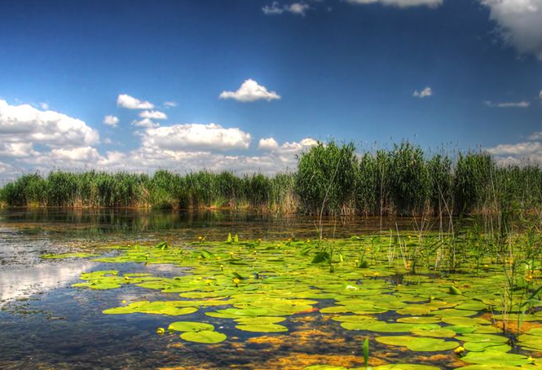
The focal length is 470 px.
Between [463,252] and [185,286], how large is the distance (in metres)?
2.93

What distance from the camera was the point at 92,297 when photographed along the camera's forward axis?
3412 millimetres

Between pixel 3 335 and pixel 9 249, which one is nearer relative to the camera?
pixel 3 335

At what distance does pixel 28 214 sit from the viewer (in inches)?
686

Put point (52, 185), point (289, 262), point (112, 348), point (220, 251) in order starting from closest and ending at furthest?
1. point (112, 348)
2. point (289, 262)
3. point (220, 251)
4. point (52, 185)

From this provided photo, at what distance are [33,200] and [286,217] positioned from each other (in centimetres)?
1558

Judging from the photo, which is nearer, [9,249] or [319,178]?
[9,249]

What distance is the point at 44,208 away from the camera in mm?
24185

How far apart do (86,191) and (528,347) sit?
23.4m

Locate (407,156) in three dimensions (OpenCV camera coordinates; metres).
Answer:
(4.36, -0.91, 14.71)

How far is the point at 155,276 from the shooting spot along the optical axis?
4.25 meters

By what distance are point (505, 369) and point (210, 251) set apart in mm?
4636

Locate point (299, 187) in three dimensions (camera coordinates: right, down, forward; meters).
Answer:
(1.01, 0.11, 16.27)

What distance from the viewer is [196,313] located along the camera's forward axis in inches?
114

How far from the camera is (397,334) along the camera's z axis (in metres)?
2.33

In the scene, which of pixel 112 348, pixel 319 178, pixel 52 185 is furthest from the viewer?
pixel 52 185

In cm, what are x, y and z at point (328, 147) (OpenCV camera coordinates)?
(198, -126, 1620)

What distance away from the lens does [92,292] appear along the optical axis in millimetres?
3556

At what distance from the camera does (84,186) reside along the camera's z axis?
76.5 feet

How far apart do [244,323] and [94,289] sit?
1595 millimetres

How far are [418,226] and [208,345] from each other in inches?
346

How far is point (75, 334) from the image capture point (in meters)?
2.46

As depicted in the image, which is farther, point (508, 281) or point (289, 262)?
point (289, 262)
